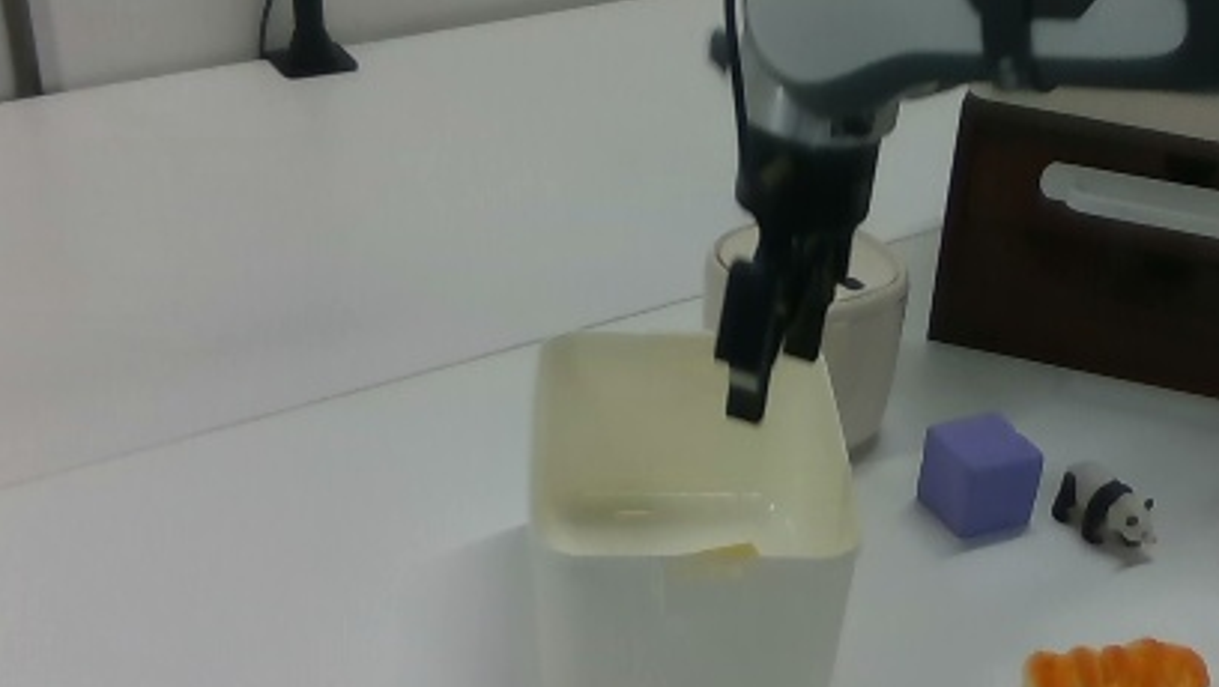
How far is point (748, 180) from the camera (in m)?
0.971
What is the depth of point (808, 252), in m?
0.997
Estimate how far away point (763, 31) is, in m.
0.800
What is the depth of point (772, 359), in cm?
98.7
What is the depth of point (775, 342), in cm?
98.8
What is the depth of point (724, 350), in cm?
97.1
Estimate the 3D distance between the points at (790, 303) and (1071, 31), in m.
0.316
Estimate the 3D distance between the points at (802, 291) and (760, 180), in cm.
6.7
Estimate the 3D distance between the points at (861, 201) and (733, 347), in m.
0.104
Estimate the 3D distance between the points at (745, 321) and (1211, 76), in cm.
33.3
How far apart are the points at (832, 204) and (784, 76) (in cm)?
16.3
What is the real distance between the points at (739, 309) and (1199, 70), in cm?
33.1
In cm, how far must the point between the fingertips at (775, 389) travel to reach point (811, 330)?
4.9
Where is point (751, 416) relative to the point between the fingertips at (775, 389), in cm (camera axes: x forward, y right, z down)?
-5.4, -1.2, 1.6
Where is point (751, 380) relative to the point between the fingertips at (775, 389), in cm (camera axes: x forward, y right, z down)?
-6.4, -1.2, -0.4
